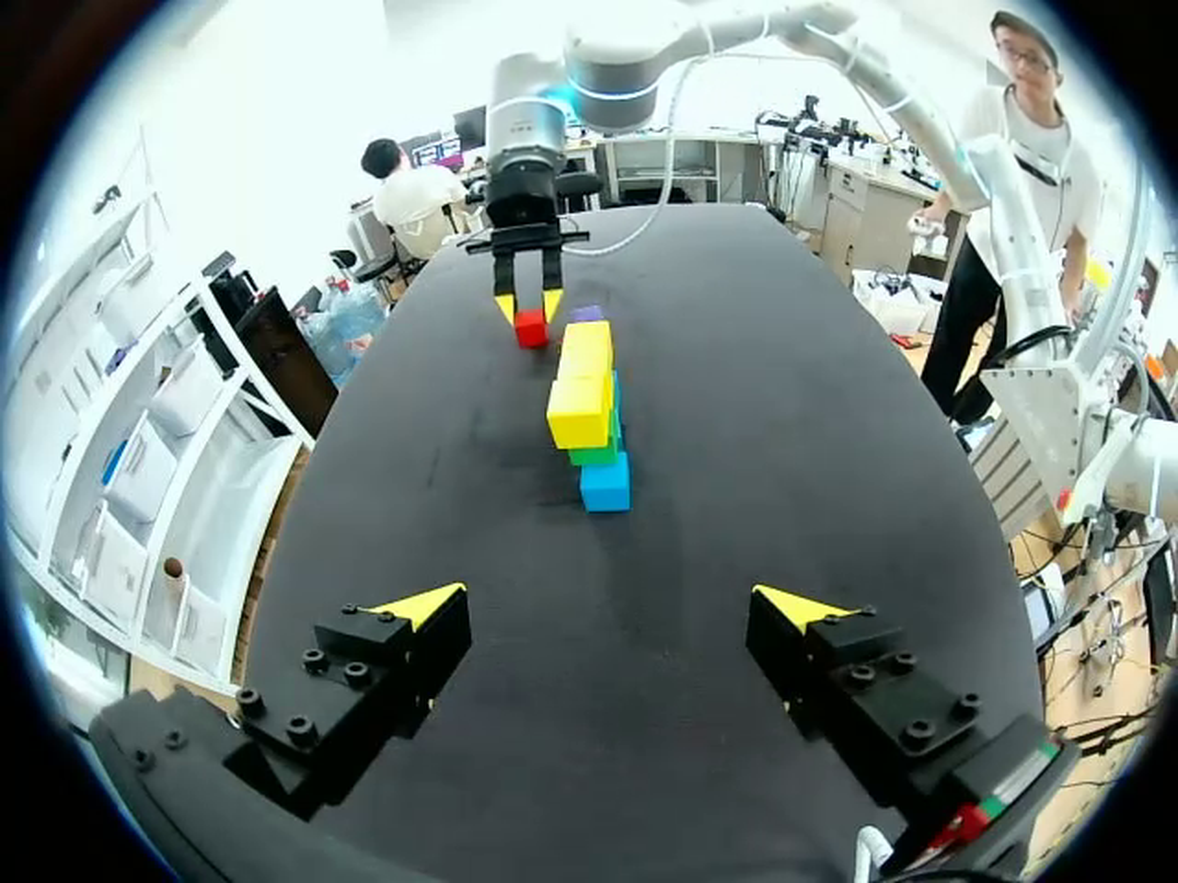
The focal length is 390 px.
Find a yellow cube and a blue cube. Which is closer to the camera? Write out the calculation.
Yellow cube: at (578, 403), depth ≈ 21.1 cm
Blue cube: at (602, 482), depth ≈ 24.9 cm
Comparison: 21.1 < 24.9
Closer: yellow cube
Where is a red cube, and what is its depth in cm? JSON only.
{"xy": [529, 321], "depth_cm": 38.0}
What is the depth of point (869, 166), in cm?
118.0
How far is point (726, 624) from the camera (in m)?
0.210
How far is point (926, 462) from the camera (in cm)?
25.7
